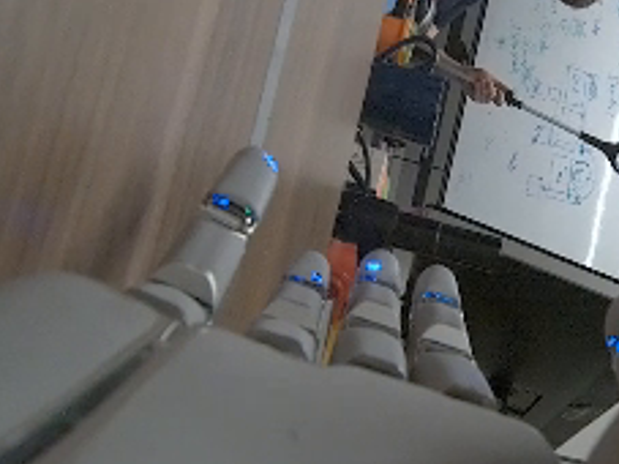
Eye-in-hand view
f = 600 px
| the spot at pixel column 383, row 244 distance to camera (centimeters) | 58.3 |
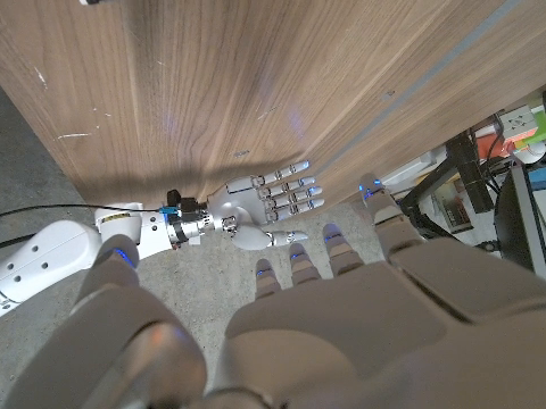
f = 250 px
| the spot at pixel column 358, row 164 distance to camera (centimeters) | 59.5 |
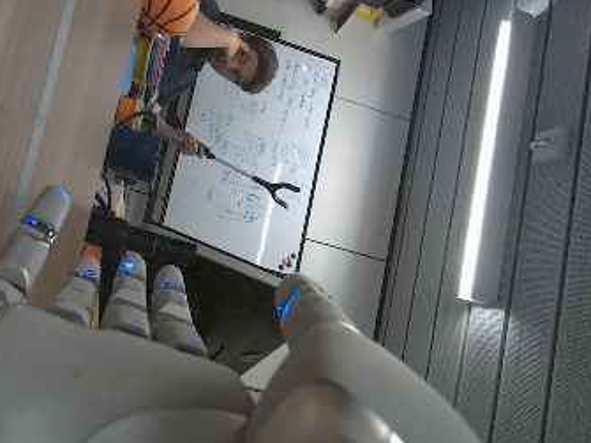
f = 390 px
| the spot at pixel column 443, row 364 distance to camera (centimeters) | 205.0 |
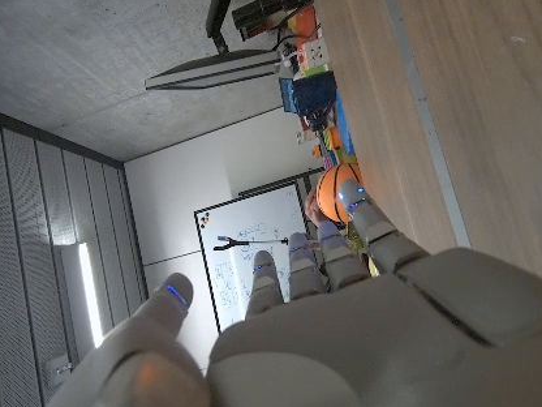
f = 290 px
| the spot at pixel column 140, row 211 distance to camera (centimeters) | 242.2 |
